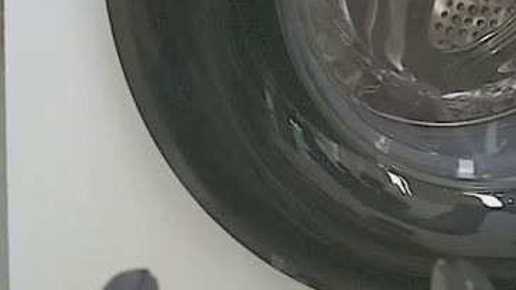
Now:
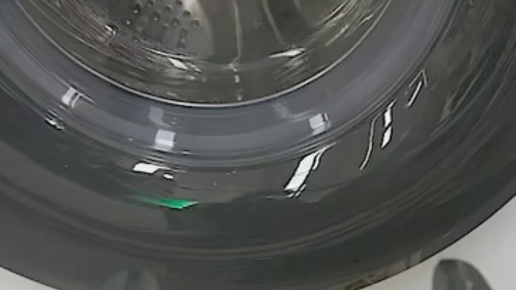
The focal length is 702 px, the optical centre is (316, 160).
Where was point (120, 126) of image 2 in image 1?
[361, 126]
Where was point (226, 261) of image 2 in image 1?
[431, 268]
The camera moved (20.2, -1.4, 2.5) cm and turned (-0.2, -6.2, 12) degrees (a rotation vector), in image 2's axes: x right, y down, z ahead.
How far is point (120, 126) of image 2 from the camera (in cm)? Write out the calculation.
In image 1: (361, 126)
Lens distortion: small
Without the rotation = (361, 126) rotated by (0.2, 6.2, -12) degrees = (429, 106)
Disparity in x = 429 - 120 = 309 px
Pixels from centre = 429 - 316 = 113 px
Depth = (focal length * move right - pixels from centre * move ahead) / disparity = (702 * 20.2 - 113 * 2.5) / 309 = (14180.4 - 282.5) / 309 = 13897.9 / 309 = 45.0 cm
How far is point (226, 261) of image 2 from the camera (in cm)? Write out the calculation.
In image 1: (431, 268)
Lens distortion: small
Without the rotation = (431, 268) rotated by (0.2, 6.2, -12) degrees = (531, 233)
Disparity in x = 531 - 226 = 305 px
Pixels from centre = 531 - 316 = 215 px
Depth = (focal length * move right - pixels from centre * move ahead) / disparity = (702 * 20.2 - 215 * 2.5) / 305 = (14180.4 - 537.5) / 305 = 13642.9 / 305 = 44.7 cm
